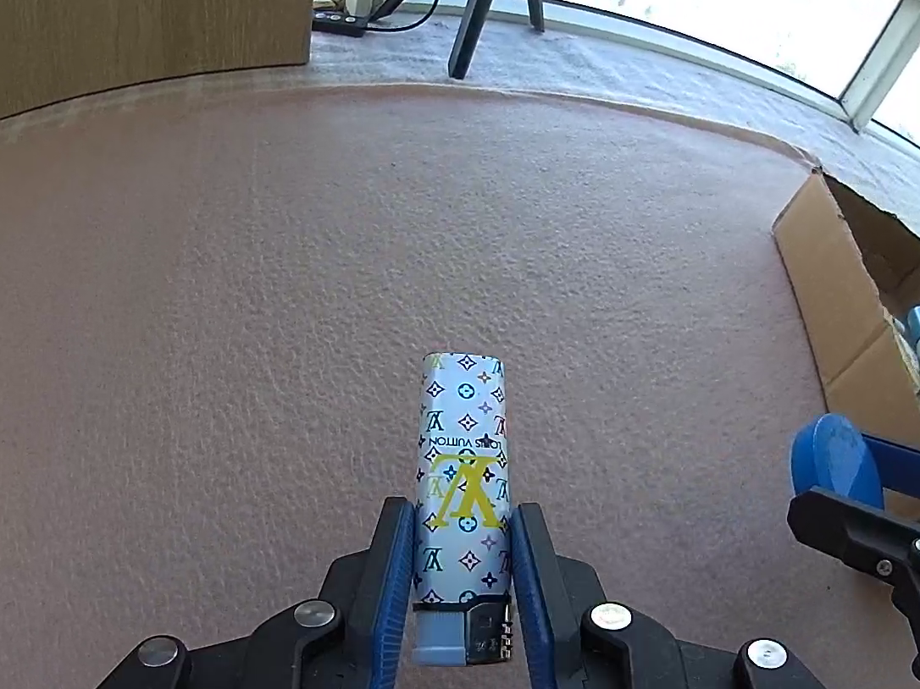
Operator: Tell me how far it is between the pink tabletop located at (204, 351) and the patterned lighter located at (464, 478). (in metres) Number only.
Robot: 0.125
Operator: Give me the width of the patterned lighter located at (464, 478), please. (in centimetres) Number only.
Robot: 2.2
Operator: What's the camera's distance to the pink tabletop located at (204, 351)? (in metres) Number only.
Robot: 0.187
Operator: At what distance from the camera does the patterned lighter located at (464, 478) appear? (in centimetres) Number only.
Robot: 12.3
